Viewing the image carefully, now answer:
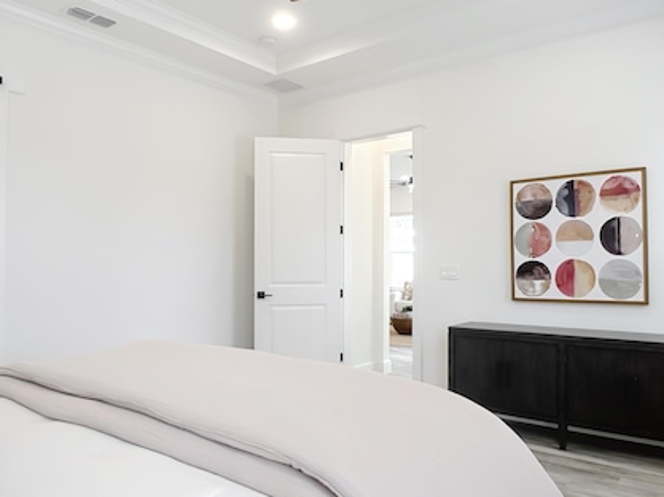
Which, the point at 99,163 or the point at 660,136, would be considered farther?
the point at 99,163

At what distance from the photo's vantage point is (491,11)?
3341 mm

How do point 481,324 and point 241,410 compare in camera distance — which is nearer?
point 241,410

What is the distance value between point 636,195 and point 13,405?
3.34 meters

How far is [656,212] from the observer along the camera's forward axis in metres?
3.07

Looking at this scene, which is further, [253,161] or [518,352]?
[253,161]

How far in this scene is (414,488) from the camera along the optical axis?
3.35ft

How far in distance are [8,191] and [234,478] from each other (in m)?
3.04

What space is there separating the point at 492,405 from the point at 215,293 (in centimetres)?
244

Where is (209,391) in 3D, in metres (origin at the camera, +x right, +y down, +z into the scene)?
(-0.34, 0.41, 1.51)

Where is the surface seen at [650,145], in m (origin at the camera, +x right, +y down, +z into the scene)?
(1.99, -0.64, 3.12)

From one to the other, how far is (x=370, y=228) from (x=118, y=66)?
2.64 metres

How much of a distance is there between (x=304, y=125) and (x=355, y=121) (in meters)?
0.61

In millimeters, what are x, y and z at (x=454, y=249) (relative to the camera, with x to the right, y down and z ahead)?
(954, 8, 3965)

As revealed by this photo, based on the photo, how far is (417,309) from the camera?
13.5 feet

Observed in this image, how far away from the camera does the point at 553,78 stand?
353 cm

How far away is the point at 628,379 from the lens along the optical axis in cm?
283

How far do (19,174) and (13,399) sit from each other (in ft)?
6.99

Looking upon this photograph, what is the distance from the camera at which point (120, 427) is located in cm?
134

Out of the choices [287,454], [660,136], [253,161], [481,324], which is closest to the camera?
[287,454]

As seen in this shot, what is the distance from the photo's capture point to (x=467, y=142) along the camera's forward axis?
3.92 metres

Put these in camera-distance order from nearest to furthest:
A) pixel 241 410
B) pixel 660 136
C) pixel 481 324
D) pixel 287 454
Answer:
pixel 287 454 → pixel 241 410 → pixel 660 136 → pixel 481 324

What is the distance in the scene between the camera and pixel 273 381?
163cm
